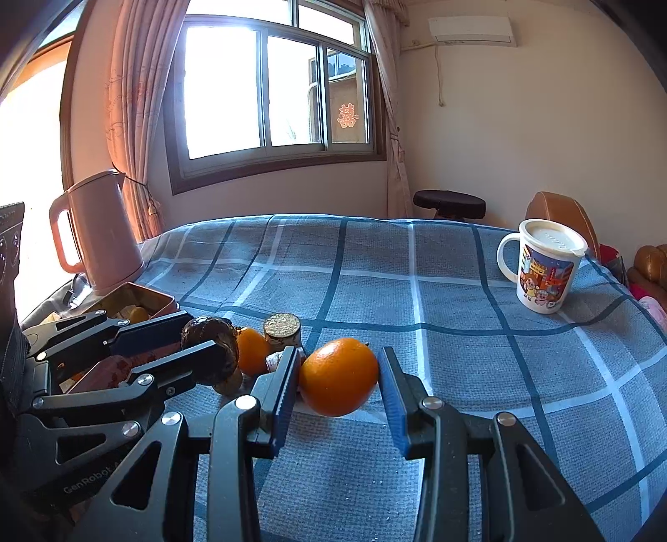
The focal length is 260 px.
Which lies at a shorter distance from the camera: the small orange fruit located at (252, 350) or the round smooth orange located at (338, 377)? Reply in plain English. That would be the round smooth orange.
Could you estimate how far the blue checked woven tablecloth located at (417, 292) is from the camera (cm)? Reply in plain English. The depth is 30.0 cm.
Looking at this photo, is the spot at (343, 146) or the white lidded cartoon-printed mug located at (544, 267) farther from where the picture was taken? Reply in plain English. The spot at (343, 146), by depth.
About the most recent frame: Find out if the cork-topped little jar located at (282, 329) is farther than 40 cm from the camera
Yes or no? No.
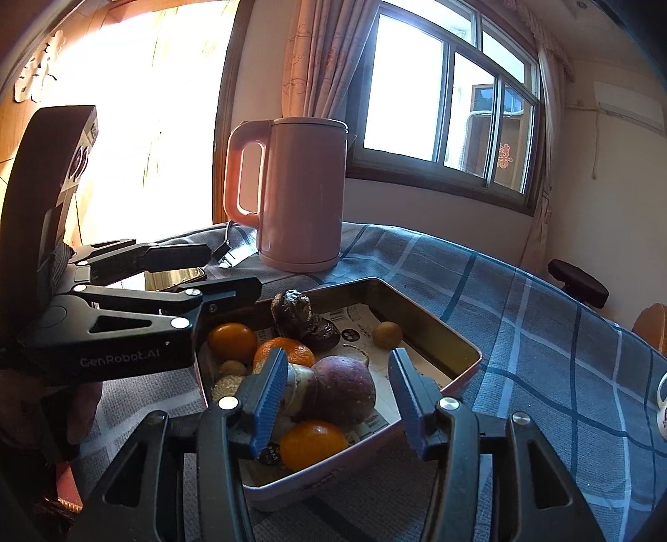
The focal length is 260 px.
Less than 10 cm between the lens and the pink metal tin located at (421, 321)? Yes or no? No.
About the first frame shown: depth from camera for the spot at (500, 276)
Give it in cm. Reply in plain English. It's 30.8 cm away.
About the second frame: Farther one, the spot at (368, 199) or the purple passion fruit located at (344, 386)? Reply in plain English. The spot at (368, 199) is more distant.
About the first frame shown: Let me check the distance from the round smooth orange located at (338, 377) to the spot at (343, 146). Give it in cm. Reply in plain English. It's about 202.7 cm.
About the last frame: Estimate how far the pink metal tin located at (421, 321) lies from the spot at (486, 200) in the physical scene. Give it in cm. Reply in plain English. About 163.9 cm apart.
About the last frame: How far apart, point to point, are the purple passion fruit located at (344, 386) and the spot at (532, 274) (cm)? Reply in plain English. roughly 238.2 cm
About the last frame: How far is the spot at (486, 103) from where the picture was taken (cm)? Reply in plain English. Its depth is about 119.1 cm.
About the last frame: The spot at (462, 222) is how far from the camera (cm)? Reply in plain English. The depth is 144.7 cm.
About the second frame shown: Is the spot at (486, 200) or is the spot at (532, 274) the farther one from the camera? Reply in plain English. That would be the spot at (532, 274).
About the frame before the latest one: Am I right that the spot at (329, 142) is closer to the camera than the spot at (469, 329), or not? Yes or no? No.
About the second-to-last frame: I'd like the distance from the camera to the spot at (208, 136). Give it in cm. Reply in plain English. Looks like 106.5 cm.
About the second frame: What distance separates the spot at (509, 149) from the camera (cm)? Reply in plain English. It's 146.1 cm away.
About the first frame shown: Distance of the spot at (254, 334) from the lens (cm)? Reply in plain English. 19.9 cm from the camera.
